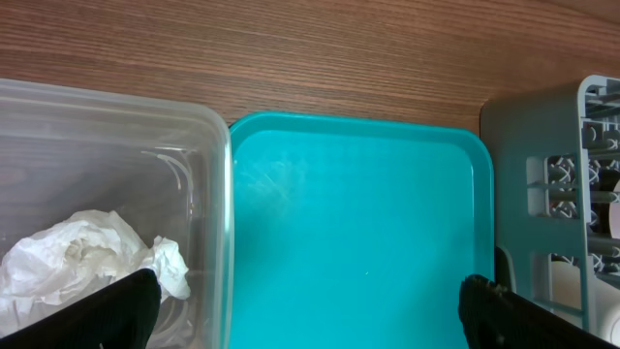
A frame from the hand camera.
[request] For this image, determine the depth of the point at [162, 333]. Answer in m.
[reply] 0.249 meters or so.
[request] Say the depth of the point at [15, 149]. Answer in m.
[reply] 0.228 meters, roughly.
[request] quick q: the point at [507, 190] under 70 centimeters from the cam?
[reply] yep
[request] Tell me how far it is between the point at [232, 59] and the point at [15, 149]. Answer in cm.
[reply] Just about 17.7 centimeters.
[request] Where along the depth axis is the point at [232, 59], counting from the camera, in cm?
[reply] Somewhere near 28.5 centimeters.
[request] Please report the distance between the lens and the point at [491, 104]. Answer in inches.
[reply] The point at [491, 104] sits about 14.6 inches away.
